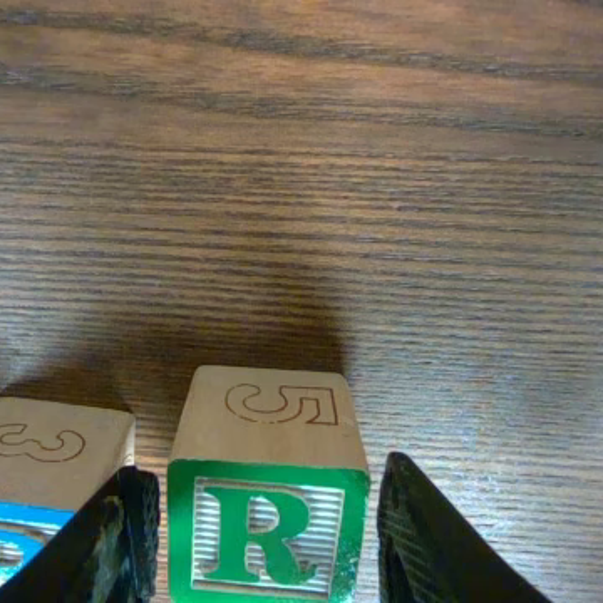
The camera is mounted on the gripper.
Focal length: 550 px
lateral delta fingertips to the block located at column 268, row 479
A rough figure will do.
Right 4mm.

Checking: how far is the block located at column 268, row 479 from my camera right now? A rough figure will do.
Approx. 82mm.

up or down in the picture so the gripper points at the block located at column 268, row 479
Up.

